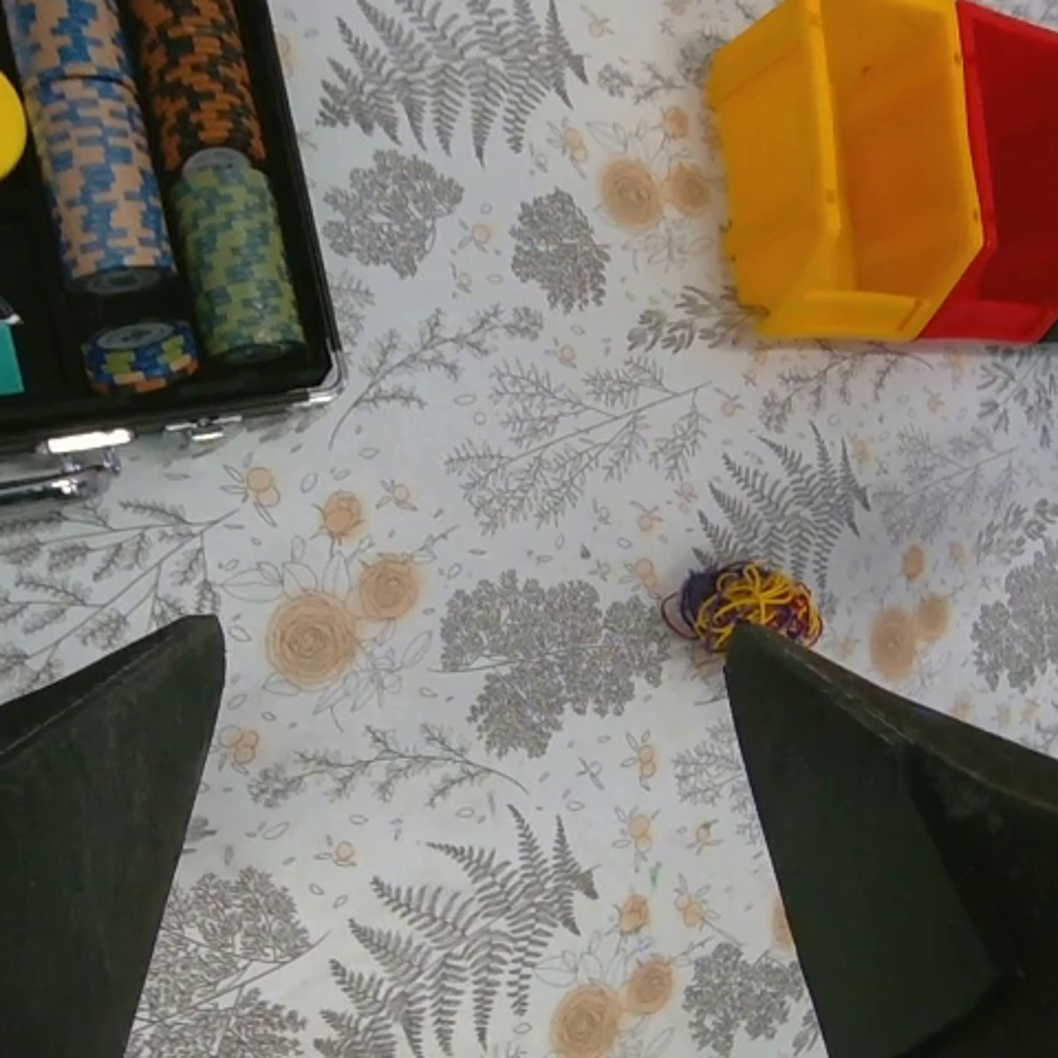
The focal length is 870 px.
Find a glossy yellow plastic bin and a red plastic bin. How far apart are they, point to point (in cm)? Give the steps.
Glossy yellow plastic bin: at (884, 241), depth ~ 51.0 cm
Red plastic bin: at (1026, 71), depth ~ 54.1 cm
Difference in the image plane ~ 15.9 cm
Depth difference = 54.1 - 51.0 = 3.1 cm
Total distance = sqrt(difference in the image plane**2 + depth difference**2) = sqrt(15.9**2 + 3.1**2) = 16.2 cm
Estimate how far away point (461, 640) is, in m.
0.404
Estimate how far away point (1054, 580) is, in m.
0.614
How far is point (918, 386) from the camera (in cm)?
55.8
